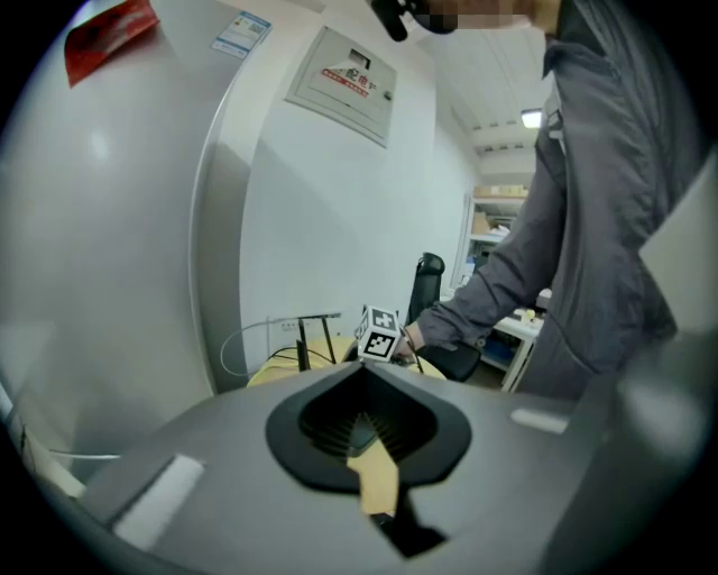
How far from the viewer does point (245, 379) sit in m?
0.603

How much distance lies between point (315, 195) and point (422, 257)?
760 millimetres

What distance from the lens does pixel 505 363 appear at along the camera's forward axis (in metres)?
1.438

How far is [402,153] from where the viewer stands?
25.19 inches

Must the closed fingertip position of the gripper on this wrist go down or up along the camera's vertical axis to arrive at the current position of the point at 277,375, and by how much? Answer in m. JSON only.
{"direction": "down", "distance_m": 0.203}

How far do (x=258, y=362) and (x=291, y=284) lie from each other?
34.3 cm

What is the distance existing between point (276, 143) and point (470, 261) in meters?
1.587

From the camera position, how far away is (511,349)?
1.441m

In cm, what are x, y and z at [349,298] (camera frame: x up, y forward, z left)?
(-5.4, 71.9, 5.1)

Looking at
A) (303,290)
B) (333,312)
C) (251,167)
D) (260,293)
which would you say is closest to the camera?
(251,167)

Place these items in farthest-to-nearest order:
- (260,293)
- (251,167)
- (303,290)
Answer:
(303,290) → (260,293) → (251,167)

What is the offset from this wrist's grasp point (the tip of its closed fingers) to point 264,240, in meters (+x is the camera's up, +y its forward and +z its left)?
(0.195, 0.374, 0.315)

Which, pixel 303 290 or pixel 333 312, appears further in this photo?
pixel 333 312

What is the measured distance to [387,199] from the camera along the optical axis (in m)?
0.676

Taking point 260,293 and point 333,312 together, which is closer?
point 260,293

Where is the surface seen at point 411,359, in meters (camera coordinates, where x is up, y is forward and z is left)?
(-0.172, 0.365, -0.115)

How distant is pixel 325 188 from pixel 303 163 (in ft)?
0.366

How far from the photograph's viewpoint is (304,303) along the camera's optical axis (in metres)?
0.618

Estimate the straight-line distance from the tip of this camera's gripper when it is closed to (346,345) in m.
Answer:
0.569

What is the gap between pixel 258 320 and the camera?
539mm

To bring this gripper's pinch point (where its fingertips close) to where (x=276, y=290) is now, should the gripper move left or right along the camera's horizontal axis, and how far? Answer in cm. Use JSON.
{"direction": "left", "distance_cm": 30.0}

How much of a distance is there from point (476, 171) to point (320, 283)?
1898 mm

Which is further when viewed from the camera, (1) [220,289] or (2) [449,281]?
(2) [449,281]

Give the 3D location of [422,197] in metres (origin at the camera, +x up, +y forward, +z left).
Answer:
(0.449, 0.774, -0.309)

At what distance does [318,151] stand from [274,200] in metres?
0.226

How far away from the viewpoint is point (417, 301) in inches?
42.72

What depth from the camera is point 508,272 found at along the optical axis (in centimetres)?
24.2
